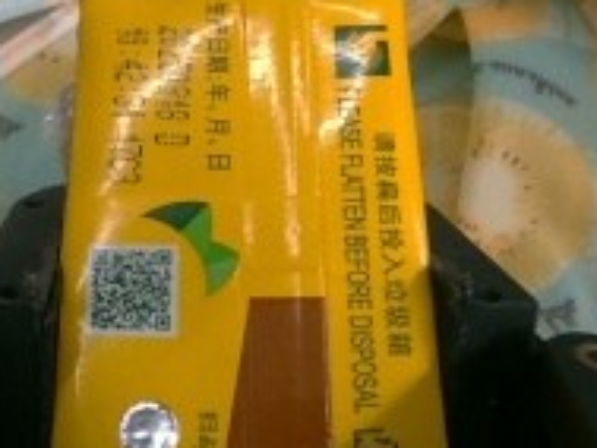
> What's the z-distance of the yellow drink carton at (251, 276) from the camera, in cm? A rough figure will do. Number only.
8
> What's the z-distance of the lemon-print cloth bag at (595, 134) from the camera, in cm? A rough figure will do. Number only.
17
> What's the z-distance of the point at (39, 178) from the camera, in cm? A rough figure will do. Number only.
18
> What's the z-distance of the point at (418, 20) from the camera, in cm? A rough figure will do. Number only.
19
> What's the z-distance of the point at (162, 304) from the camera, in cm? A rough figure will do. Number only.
8
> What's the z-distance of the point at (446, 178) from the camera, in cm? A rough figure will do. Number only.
19
